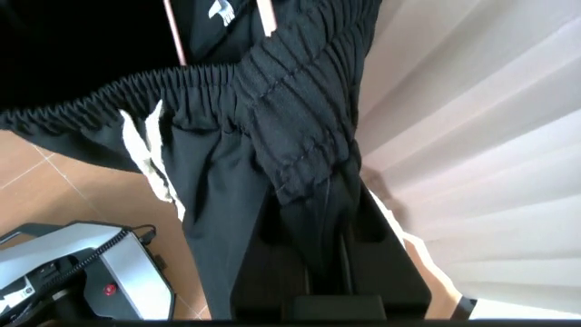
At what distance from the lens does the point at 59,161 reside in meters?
1.09

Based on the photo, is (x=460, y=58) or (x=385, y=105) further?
(x=385, y=105)

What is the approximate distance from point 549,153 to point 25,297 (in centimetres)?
138.9

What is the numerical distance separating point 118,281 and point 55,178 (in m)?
0.52

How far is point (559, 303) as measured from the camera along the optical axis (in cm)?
90.7

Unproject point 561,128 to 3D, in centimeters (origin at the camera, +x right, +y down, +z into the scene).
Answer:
(60.6, -8.4, 64.5)

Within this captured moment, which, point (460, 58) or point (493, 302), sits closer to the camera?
point (460, 58)

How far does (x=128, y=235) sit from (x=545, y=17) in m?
1.12

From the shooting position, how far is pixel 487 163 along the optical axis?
0.85 m

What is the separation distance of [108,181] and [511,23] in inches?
50.97

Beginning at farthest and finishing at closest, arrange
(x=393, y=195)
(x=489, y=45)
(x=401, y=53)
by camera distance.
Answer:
1. (x=393, y=195)
2. (x=401, y=53)
3. (x=489, y=45)

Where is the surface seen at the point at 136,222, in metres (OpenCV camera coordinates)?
(-0.576, 0.211, 1.099)

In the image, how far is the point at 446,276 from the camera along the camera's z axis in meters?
1.41

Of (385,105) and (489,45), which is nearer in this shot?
(489,45)

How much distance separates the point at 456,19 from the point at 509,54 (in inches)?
5.13

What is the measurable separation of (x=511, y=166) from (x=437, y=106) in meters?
0.27

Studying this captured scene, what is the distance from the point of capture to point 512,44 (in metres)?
0.58

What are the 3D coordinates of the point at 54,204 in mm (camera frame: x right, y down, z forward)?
(-841, 138, 1034)

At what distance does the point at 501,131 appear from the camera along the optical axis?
2.430ft

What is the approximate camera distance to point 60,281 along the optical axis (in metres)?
0.80

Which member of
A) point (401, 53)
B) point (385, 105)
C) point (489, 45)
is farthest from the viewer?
point (385, 105)

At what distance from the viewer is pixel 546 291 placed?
0.94 m

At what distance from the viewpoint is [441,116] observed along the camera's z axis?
820 millimetres
